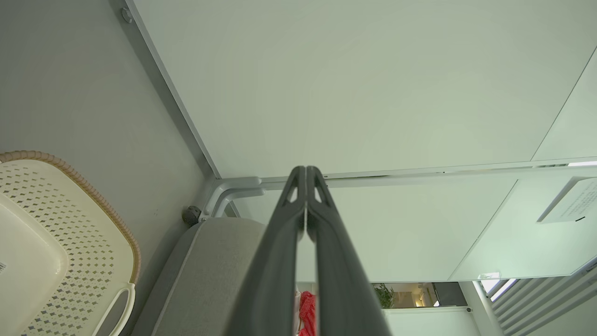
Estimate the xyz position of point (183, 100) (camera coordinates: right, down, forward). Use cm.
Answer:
(-34.2, -18.4, 68.4)

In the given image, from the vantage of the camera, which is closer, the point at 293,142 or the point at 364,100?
the point at 364,100

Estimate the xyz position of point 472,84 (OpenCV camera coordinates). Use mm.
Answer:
(466, -207, 594)

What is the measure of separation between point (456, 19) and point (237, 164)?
0.76 meters

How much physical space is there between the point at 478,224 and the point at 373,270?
2.036 ft

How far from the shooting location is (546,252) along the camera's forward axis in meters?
1.11

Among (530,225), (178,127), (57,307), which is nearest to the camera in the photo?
(57,307)

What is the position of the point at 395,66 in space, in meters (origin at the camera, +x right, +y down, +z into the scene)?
(0.252, -0.246, 0.586)

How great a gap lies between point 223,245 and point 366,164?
537 millimetres

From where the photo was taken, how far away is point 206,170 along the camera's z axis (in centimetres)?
93.5

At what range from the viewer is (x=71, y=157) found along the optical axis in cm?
43.8

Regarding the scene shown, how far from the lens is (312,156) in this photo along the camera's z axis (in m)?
0.81

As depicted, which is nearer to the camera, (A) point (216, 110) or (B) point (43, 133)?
(B) point (43, 133)

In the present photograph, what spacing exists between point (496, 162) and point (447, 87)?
0.38 m

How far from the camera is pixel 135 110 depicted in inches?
23.61

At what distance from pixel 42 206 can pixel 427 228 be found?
1.23 metres

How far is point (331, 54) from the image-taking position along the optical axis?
22.70 inches

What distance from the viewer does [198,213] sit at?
795mm

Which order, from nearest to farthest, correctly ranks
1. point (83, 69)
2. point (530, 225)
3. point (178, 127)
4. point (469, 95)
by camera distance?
point (83, 69) < point (469, 95) < point (178, 127) < point (530, 225)

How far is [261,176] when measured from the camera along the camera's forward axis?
891 millimetres

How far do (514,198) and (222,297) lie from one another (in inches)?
42.65

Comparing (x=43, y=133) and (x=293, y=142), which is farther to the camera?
(x=293, y=142)

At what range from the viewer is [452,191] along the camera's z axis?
858 millimetres
